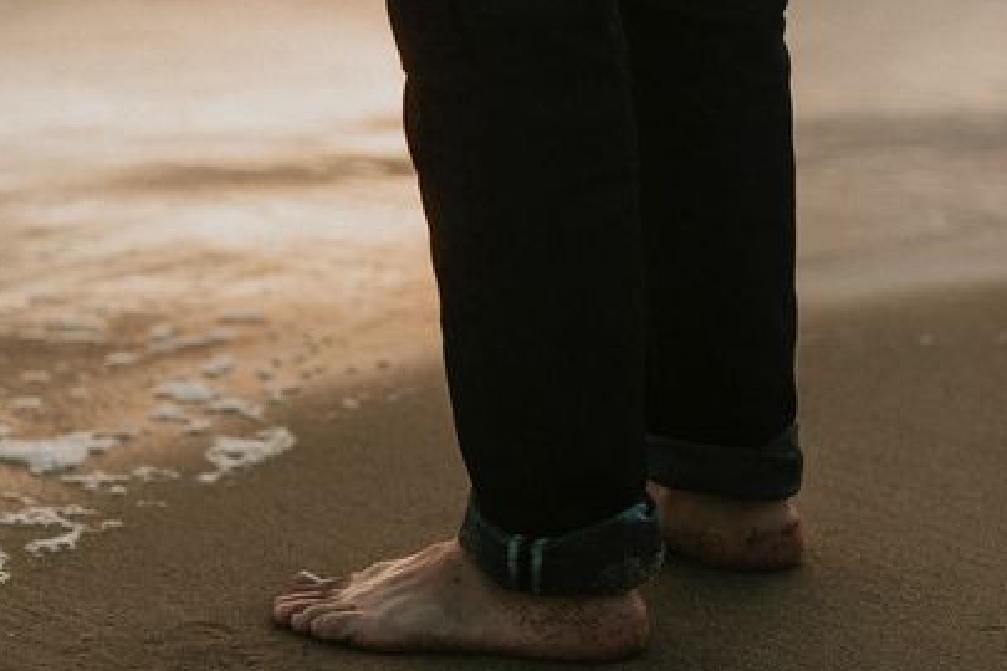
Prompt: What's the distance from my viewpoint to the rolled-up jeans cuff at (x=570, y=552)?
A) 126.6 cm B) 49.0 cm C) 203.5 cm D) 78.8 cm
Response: C)

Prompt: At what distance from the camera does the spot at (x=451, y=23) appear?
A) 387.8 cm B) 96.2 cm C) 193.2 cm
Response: C)

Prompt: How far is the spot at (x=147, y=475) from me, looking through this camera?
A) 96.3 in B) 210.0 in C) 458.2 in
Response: A)

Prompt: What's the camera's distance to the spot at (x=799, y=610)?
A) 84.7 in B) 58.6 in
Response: A)

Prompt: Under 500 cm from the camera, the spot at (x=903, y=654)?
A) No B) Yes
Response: B)

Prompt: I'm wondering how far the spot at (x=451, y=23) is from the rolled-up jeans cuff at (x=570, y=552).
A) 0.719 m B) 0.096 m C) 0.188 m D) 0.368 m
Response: D)

